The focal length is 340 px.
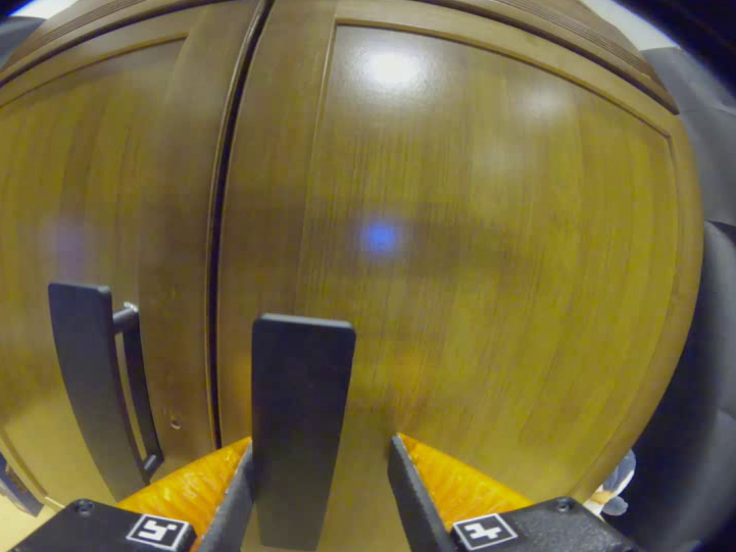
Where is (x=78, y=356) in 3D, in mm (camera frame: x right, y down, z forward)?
(-102, 29, 77)

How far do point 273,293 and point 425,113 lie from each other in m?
0.100

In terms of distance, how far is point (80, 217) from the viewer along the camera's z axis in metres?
0.103

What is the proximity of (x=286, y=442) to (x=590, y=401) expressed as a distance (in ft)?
0.559

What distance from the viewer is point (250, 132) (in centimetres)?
10.7

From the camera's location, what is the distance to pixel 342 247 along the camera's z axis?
11.9 centimetres

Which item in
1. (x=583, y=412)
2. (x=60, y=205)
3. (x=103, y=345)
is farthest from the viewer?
(x=583, y=412)

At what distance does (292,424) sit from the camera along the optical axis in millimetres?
95

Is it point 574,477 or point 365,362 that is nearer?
point 365,362

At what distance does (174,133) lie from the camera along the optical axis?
10.3 centimetres

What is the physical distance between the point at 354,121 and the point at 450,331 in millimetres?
100

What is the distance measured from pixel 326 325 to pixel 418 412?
0.078 meters

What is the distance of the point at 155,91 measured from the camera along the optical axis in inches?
3.82

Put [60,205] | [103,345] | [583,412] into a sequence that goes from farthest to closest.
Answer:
[583,412] > [60,205] > [103,345]

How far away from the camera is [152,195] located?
0.107 meters

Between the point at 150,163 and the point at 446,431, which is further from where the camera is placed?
the point at 446,431

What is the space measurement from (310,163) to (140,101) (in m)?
0.089

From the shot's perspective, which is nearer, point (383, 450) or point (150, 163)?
point (150, 163)

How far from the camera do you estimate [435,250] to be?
0.123 metres

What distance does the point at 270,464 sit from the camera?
9.8 centimetres

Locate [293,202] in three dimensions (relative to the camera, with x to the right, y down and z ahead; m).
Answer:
(-0.026, -0.031, 0.114)

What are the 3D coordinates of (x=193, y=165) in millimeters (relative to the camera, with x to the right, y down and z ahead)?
(-65, -51, 107)

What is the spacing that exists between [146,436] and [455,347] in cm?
15.6
